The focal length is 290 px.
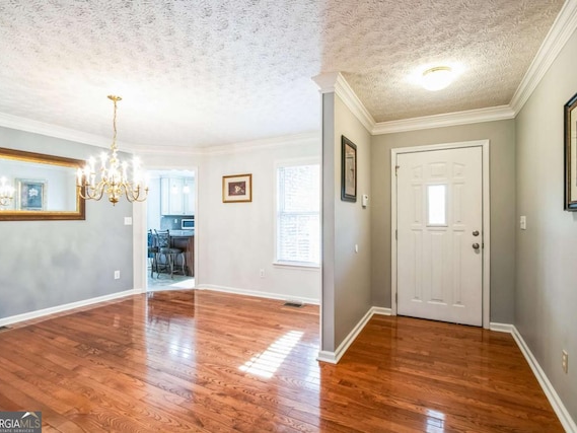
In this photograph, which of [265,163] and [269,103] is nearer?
[269,103]

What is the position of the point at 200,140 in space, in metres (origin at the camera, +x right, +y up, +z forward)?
(-1.34, 1.17, 4.55)

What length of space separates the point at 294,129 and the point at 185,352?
2.91m

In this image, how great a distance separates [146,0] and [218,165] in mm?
3379

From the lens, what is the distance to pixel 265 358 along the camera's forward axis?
2.55 m

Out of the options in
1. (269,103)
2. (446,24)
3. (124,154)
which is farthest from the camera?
(124,154)

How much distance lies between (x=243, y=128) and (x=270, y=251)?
182 centimetres

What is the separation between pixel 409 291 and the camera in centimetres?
347

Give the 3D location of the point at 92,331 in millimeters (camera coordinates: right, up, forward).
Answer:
(-2087, -1227, 3235)

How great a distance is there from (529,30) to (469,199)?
178 centimetres

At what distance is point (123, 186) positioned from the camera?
3198 mm

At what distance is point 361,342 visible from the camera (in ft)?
9.31

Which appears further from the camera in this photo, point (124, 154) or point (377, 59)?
point (124, 154)

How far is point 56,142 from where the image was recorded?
13.0 feet

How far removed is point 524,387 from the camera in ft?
6.57

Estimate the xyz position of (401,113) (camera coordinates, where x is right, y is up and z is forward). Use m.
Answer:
(1.26, 1.15, 3.21)

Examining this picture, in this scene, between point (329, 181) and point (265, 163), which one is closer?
point (329, 181)

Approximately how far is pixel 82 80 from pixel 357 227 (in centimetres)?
285

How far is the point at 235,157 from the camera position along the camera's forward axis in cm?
479

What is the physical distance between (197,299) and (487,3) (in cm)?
447

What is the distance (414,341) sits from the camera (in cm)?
283

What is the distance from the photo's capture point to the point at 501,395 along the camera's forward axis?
1.93 m

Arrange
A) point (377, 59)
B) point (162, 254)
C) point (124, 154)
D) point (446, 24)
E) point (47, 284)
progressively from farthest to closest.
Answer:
1. point (162, 254)
2. point (124, 154)
3. point (47, 284)
4. point (377, 59)
5. point (446, 24)
